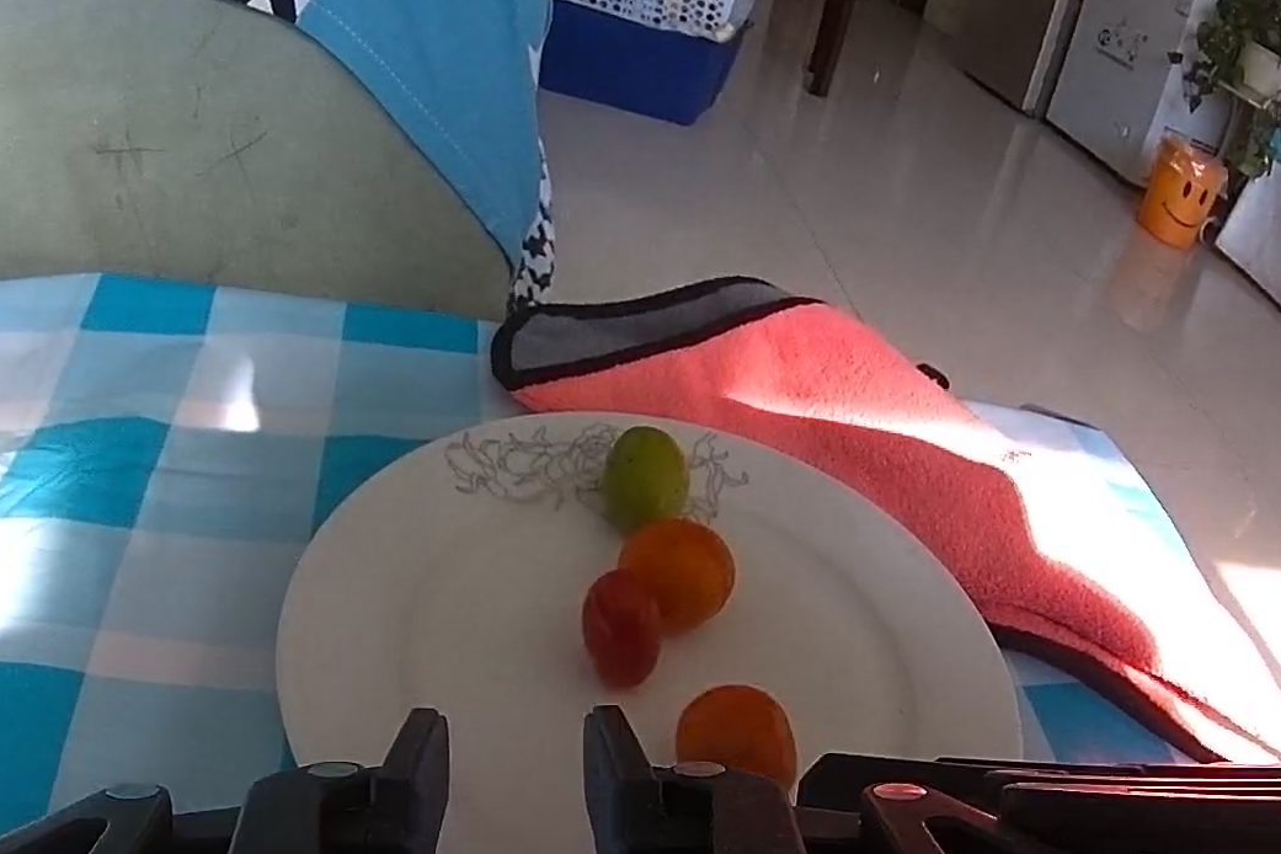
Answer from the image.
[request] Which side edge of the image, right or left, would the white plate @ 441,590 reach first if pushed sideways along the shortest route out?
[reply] left
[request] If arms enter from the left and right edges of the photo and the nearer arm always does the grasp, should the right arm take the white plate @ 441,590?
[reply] no
